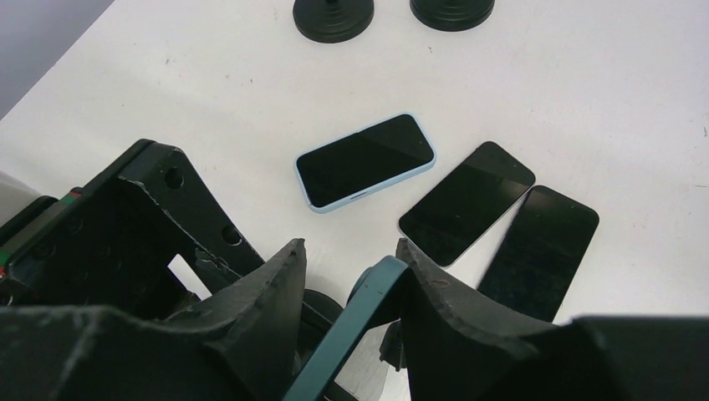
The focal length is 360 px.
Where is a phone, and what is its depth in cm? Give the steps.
Location: (360, 163)
Edges: (302, 188), (426, 135)
Size in pixels = sqrt((426 - 302)^2 + (188 - 135)^2) = 135 px
Physical size: about 15.3 cm
Distance = focal length * physical size / size in pixels = 360 * 15.3 / 135 = 40.8 cm
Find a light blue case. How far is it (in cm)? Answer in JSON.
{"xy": [426, 166], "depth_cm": 40.1}
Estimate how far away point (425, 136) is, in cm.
41.6
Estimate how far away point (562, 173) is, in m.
0.391
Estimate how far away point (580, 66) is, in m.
0.439
